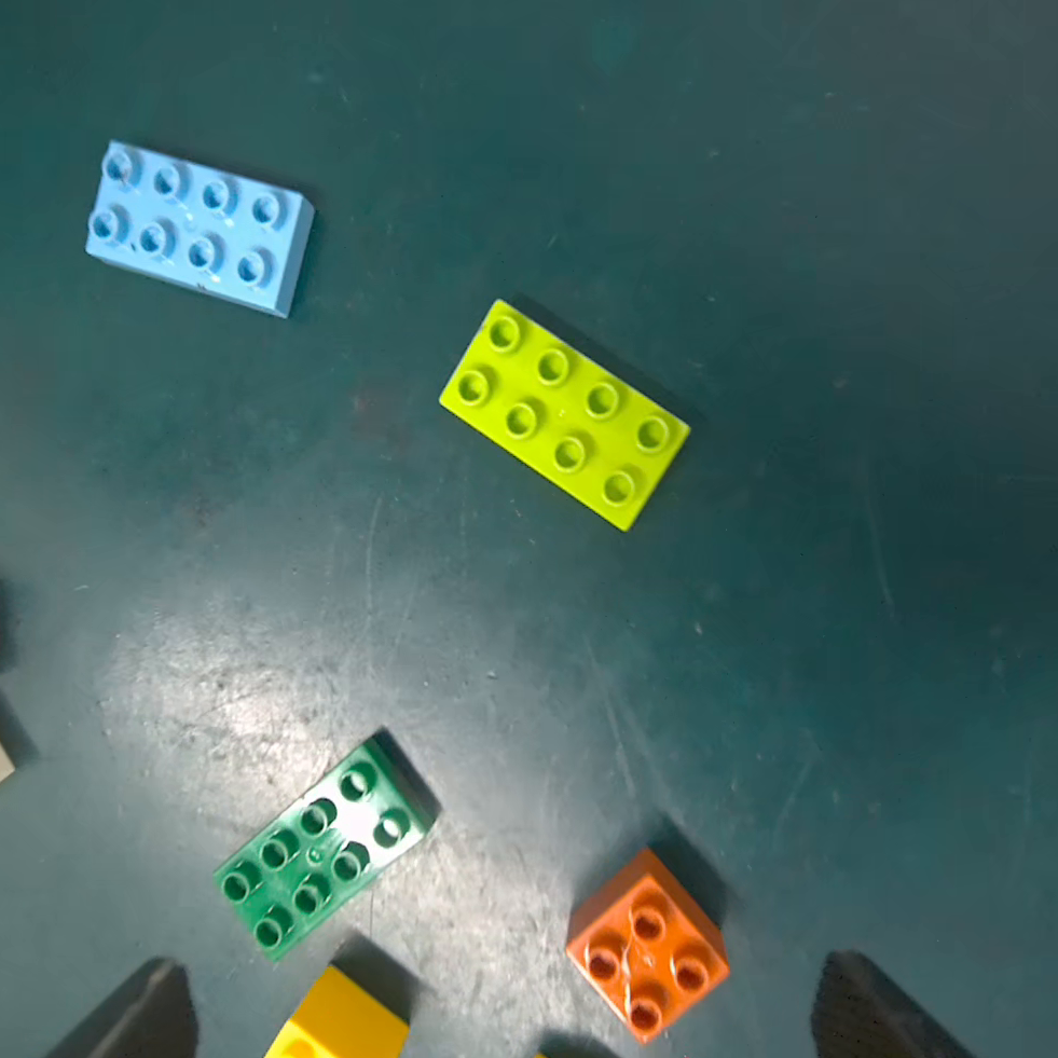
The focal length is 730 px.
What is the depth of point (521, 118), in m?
0.214
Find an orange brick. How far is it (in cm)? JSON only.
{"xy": [647, 943], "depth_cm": 19.4}
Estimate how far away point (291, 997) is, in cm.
23.5
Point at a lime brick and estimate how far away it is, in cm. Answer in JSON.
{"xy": [532, 390], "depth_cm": 20.4}
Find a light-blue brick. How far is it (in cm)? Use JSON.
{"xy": [187, 223], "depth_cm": 21.9}
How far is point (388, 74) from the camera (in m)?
0.220
